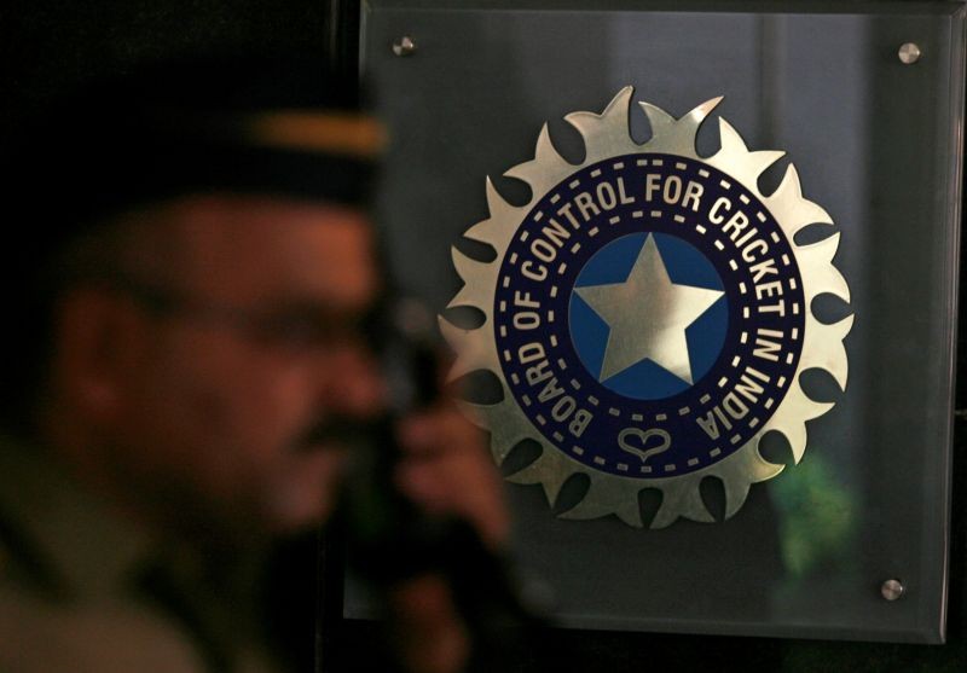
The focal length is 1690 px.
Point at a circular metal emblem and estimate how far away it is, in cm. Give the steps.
Position in the image: (650, 315)
Opposite edges: (629, 522), (665, 112)
Span in the image = sqrt((665 - 629)^2 + (522 - 112)^2) = 412 px
Real span ≈ 39.5 cm
Distance from the camera = focal length * real span / span in the image = 1690 * 39.5 / 412 = 162.0 cm
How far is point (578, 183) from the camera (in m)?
1.634
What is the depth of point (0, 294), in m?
1.045
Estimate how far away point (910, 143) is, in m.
1.620
